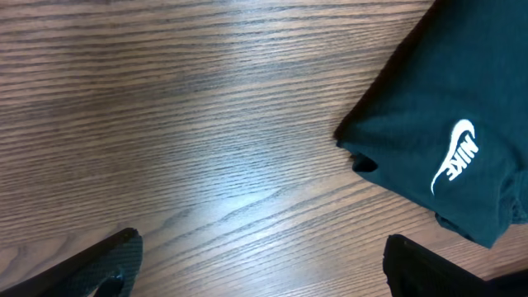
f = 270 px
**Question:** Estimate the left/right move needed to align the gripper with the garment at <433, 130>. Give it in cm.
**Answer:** 11.2 right

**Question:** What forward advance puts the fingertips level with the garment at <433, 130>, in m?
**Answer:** 0.092

